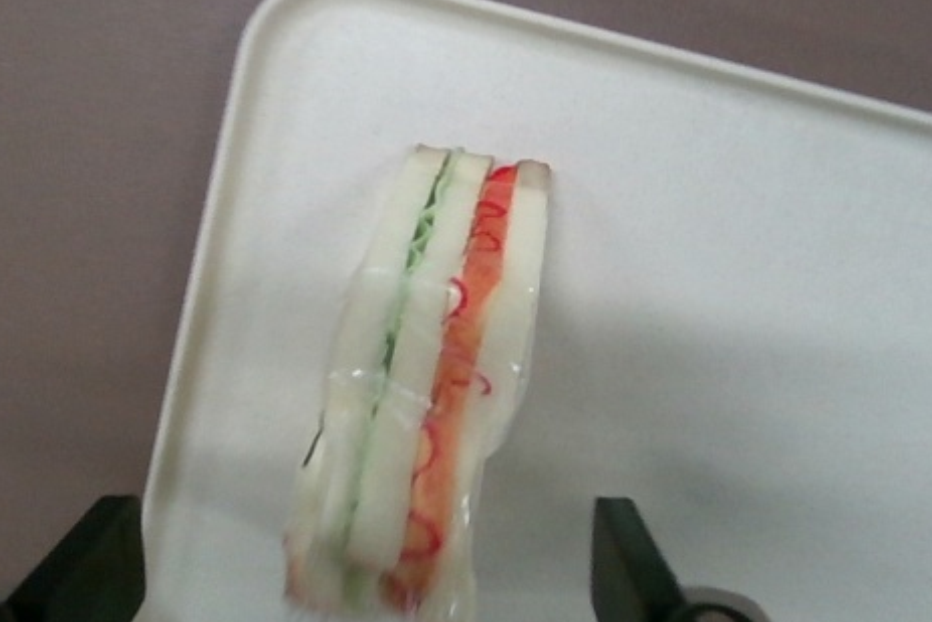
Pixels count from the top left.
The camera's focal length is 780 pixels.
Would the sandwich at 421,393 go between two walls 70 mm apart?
Yes.
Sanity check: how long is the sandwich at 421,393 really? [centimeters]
13.7 cm.
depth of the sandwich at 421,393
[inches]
7.6 in.
